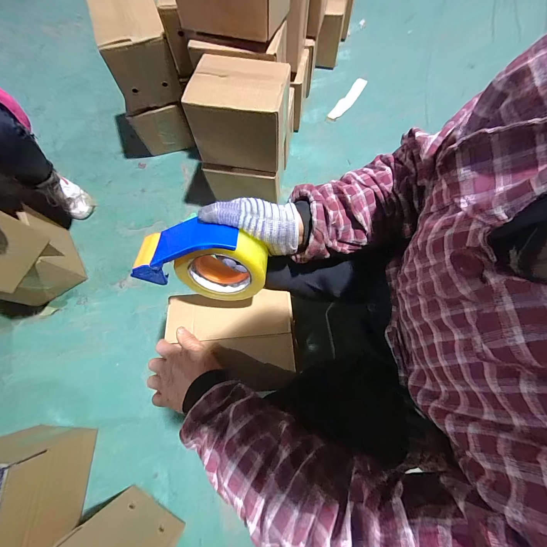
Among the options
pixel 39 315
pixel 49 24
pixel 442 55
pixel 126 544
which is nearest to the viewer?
pixel 126 544

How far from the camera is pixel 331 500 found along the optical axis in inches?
8.41

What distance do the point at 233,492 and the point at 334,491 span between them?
9.5 cm

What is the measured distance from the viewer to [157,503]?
60.7 centimetres

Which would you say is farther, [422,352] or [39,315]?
[39,315]

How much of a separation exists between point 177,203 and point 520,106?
835 millimetres

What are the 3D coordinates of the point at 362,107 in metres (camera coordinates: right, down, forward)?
(0.314, -0.589, 0.940)

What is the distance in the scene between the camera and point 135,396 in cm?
68.4

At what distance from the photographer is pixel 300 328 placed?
71.2 cm

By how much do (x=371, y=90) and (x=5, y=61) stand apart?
1.487 metres

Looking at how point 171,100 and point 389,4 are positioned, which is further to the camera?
point 389,4

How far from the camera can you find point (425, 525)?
0.178 metres

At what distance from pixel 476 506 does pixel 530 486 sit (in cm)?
3.6

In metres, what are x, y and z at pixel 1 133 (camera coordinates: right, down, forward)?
(-0.551, -0.284, 0.537)

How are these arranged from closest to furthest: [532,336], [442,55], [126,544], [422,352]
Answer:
[532,336] < [422,352] < [126,544] < [442,55]

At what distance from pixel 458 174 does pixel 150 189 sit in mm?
904

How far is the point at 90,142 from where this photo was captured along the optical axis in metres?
0.970

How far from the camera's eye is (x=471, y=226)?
20.1cm

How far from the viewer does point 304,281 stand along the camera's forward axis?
1.329ft

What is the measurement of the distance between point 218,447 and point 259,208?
0.264 metres

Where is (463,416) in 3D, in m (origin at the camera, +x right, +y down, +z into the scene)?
(0.145, 0.109, 0.202)

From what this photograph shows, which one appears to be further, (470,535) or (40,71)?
(40,71)

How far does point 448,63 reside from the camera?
1.046 m
